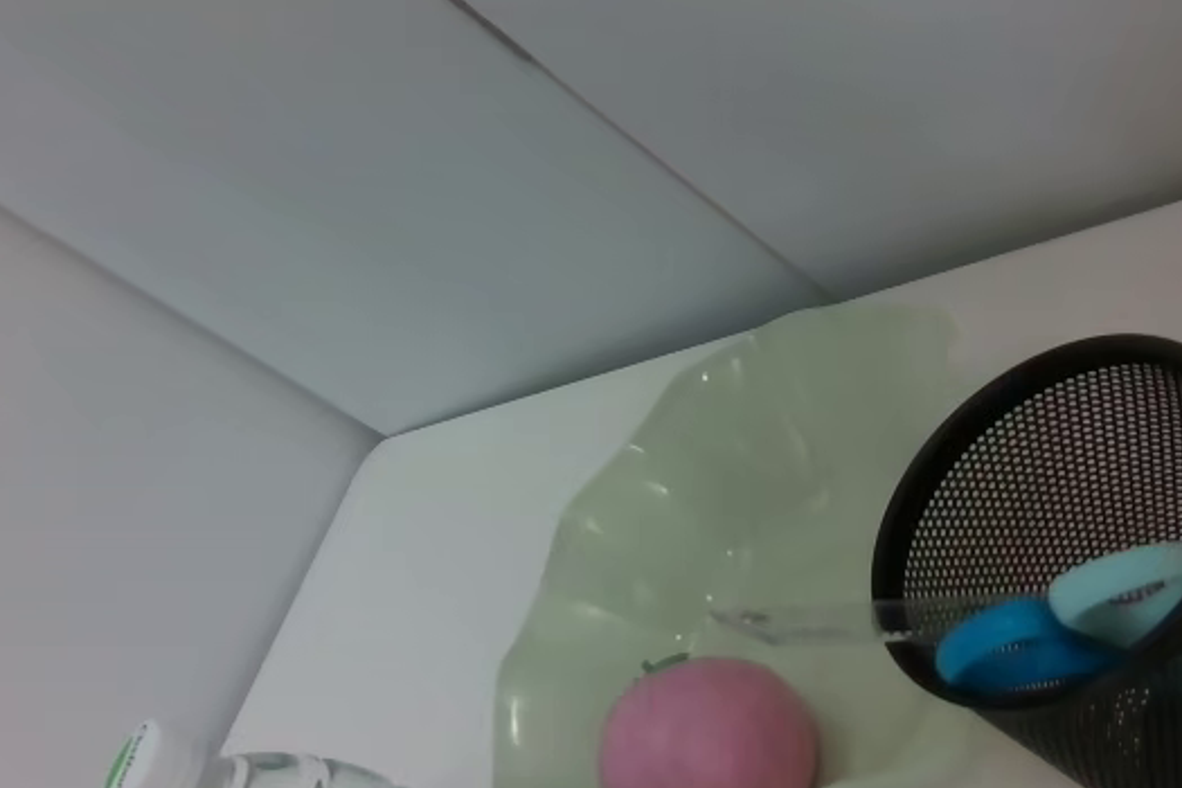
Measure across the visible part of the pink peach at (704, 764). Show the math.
Real size ≈ 6.7 cm
Opposite edges: (599, 779), (819, 748)
Size in pixels = √((819 - 599)² + (779 - 748)²) = 222 px
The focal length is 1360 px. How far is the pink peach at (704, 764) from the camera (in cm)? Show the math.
Distance = focal length × real size / size in pixels = 1360 × 6.7 / 222 = 41.0 cm
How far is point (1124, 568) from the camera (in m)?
0.233
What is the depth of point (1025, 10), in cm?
41.0
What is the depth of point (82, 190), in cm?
76.4
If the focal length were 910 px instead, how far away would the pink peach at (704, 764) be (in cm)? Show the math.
Distance = focal length × real size / size in pixels = 910 × 6.7 / 222 = 27.5 cm
